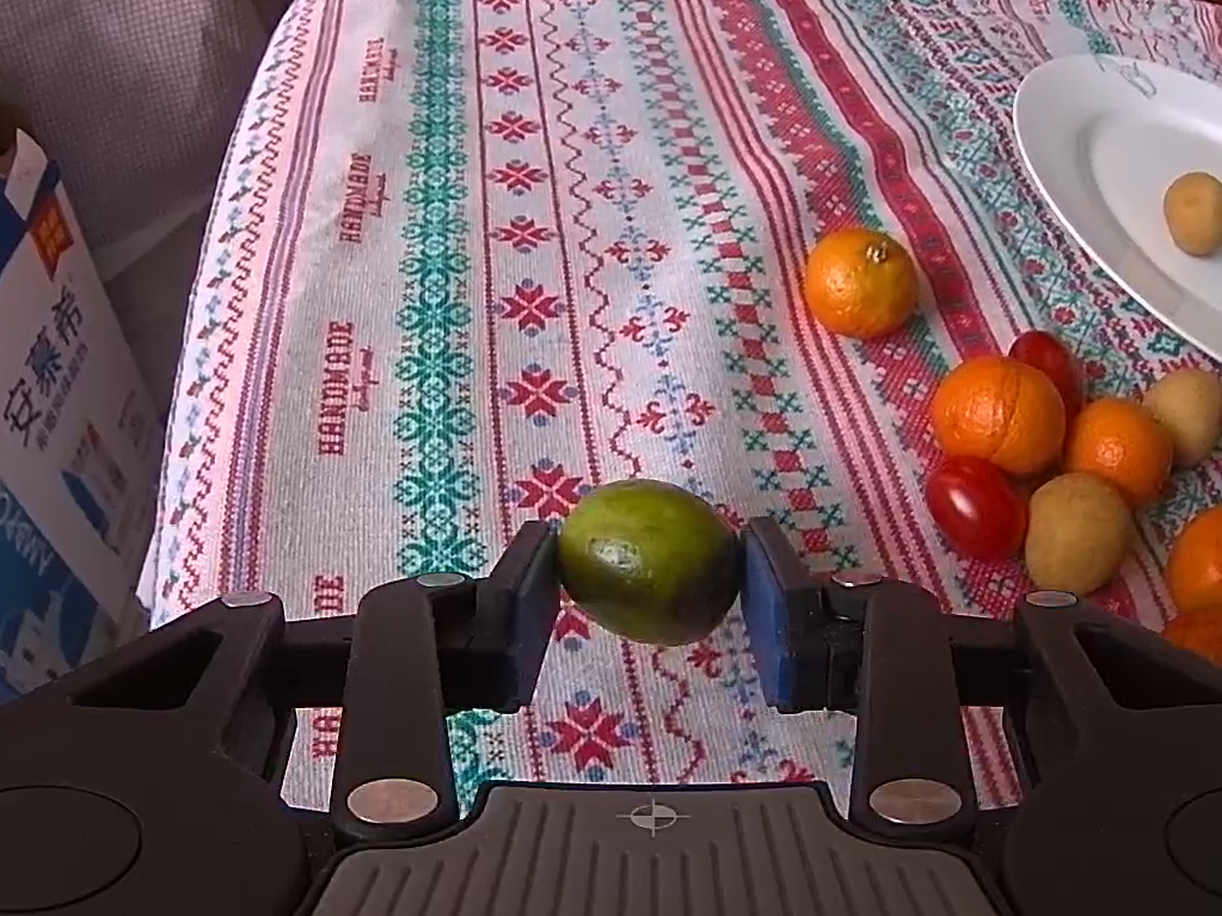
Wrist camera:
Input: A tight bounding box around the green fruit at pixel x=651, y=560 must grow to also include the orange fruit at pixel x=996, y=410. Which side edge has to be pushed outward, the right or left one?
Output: right
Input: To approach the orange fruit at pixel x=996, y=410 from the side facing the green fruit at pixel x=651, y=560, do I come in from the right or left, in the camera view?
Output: left
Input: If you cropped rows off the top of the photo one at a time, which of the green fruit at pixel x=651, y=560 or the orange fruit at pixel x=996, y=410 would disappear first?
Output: the orange fruit
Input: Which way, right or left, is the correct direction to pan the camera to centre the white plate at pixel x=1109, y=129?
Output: right
